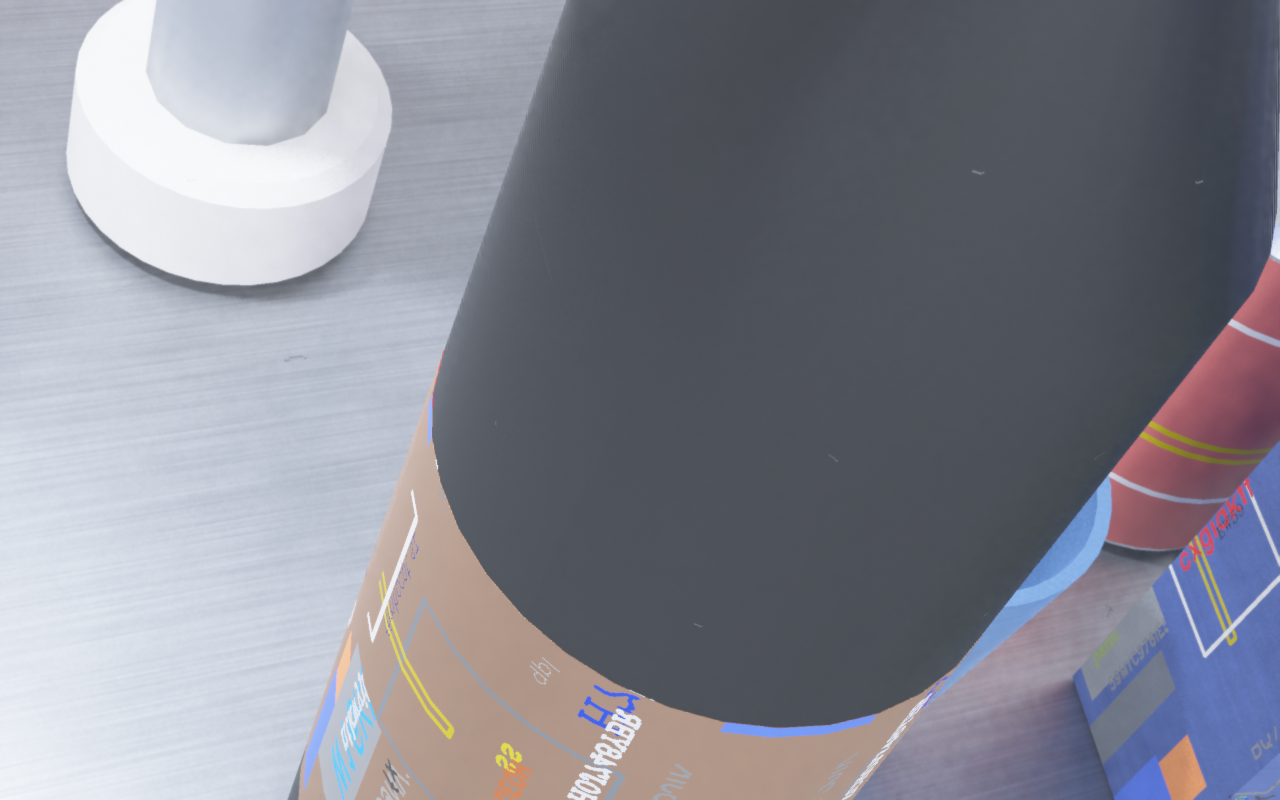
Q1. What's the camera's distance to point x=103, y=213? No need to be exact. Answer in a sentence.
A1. From the lens, point x=103, y=213 is about 19 in away.

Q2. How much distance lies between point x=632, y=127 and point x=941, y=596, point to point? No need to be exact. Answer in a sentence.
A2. The distance from point x=632, y=127 to point x=941, y=596 is 3 in.

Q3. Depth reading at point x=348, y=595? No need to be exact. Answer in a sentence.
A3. The estimated depth of point x=348, y=595 from the camera is 18 in.

